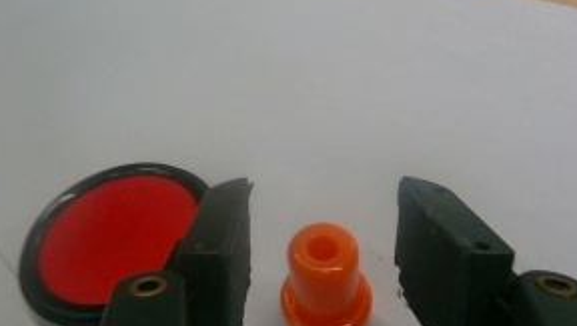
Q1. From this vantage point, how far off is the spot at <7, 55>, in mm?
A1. 282 millimeters

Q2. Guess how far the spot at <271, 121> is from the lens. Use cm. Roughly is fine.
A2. 21 centimeters

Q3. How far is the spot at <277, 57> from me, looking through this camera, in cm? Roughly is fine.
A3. 25 centimeters

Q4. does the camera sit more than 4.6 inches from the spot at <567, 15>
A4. Yep

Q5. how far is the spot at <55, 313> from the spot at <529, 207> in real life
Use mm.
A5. 161 millimeters

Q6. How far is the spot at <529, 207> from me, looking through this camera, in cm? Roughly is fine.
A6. 15 centimeters

